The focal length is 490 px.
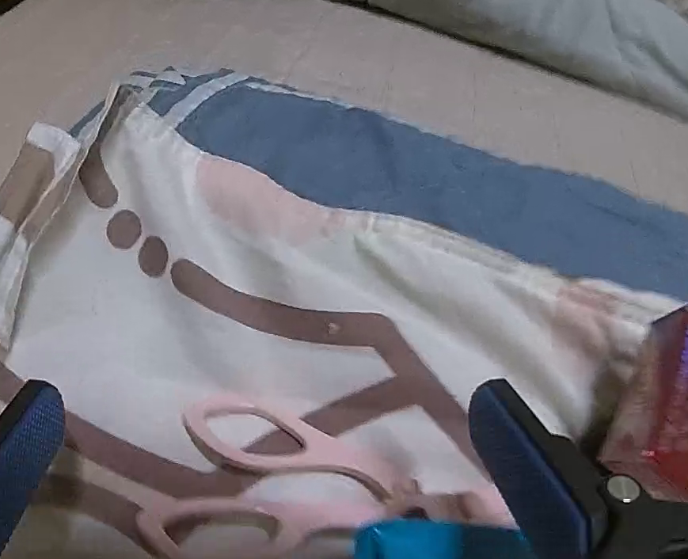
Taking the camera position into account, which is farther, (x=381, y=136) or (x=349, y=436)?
(x=381, y=136)

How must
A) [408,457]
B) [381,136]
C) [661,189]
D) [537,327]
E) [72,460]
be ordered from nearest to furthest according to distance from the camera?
1. [72,460]
2. [408,457]
3. [537,327]
4. [381,136]
5. [661,189]

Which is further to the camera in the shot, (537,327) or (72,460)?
(537,327)

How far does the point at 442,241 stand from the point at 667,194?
22.3 centimetres

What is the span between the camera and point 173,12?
33.5cm

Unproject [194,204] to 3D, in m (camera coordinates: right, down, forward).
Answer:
(-0.052, -0.026, 0.163)

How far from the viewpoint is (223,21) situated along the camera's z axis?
1.091 ft

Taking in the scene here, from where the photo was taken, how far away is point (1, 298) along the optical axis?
135mm

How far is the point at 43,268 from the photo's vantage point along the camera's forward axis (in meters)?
0.143

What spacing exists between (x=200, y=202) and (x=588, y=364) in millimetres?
158

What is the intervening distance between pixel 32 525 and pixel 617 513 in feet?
0.494

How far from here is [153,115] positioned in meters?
0.160

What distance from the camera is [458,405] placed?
158 millimetres

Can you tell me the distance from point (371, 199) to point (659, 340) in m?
0.131

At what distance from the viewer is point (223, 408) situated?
0.150 meters

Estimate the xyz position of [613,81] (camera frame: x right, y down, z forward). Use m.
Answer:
(0.244, -0.163, 0.354)

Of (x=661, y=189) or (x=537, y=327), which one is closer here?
(x=537, y=327)

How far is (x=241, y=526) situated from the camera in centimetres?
13.3

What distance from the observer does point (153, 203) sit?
0.516 ft

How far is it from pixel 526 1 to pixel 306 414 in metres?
0.363

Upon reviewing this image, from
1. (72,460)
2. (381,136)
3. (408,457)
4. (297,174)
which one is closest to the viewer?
(72,460)

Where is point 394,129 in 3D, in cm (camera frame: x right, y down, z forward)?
(2.8, -7.7, 24.5)

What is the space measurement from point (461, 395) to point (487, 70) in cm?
28.3
